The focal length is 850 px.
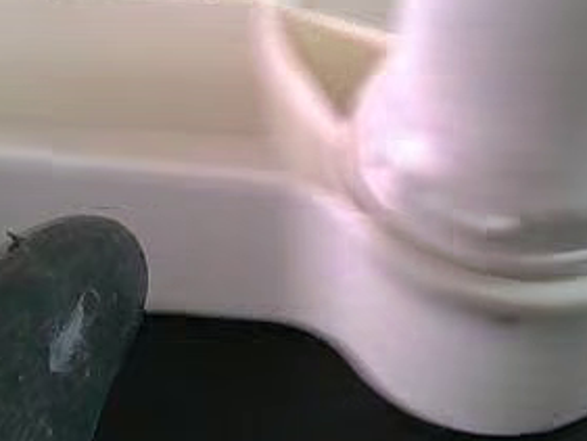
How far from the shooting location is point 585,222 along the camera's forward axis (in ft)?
0.346

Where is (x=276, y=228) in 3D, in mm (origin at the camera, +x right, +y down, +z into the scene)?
(-3, 1, 132)

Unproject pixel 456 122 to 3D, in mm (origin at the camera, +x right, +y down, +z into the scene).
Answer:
(20, -12, 105)

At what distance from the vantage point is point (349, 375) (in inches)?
5.69

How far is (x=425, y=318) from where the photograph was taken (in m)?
0.122

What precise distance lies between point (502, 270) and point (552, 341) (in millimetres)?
15

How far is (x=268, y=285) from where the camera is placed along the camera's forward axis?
141 millimetres

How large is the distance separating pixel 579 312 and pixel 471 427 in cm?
3.1

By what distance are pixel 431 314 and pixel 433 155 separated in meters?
0.025

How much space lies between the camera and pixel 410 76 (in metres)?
0.107

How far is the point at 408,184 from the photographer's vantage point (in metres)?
0.113

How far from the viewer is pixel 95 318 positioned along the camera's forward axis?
3.21 inches

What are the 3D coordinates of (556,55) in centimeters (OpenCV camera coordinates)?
(3.0, -1.9, 9.4)

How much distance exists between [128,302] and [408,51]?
0.047 meters

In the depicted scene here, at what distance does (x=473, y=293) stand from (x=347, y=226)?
0.021 m

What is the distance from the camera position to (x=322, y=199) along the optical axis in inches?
4.93

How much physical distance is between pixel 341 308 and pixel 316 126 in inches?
1.15

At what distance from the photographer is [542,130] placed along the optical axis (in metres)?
0.101
